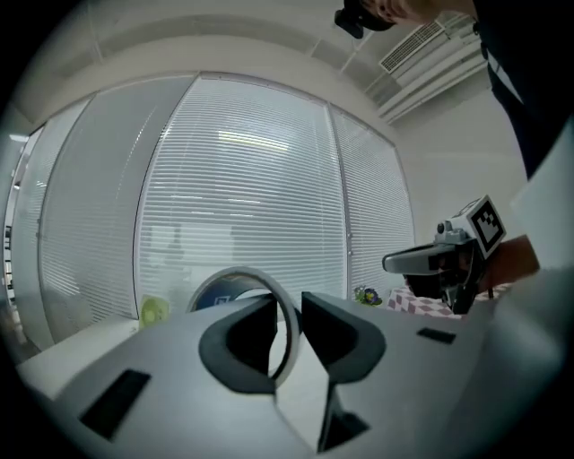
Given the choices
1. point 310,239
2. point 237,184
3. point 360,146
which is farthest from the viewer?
point 360,146

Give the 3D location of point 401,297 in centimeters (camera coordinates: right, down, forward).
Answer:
(68.6, 40.8, 62.3)

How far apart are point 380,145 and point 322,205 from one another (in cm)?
102.2

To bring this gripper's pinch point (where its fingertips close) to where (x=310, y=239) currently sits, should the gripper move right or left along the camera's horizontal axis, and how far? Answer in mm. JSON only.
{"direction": "right", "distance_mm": 102}

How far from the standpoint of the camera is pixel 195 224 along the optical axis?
0.446 metres

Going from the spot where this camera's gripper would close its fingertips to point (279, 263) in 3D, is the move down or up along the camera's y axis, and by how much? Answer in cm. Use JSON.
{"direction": "down", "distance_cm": 8.9}

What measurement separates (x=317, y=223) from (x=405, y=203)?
43.65 inches

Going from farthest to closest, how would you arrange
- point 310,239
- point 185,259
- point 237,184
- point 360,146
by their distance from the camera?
point 360,146 > point 310,239 > point 237,184 > point 185,259

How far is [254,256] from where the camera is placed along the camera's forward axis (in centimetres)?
52.6

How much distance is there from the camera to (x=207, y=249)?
1.503ft

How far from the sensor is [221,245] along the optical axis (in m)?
0.481

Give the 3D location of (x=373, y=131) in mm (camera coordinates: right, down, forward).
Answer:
(819, -942, 992)

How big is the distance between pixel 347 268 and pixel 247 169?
28.09 inches

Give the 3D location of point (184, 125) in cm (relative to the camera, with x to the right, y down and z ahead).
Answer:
(-47.0, -47.9, 43.3)

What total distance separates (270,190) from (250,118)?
1.337 ft

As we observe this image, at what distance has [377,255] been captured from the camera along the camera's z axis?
0.807 m

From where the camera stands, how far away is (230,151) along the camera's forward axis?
1.690 ft

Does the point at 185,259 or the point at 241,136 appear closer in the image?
the point at 185,259

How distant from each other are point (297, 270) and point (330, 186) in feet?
1.576

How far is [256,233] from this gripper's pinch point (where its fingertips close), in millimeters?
449

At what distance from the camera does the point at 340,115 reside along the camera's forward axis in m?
0.834

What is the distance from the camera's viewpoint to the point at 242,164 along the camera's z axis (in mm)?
532

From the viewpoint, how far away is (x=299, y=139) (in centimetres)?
65.8

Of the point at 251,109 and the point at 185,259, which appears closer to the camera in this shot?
the point at 185,259

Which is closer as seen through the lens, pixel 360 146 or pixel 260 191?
pixel 260 191

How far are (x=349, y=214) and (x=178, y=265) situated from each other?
2.809 ft

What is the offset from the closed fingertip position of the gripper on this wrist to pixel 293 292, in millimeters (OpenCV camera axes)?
(20, 233, 470)
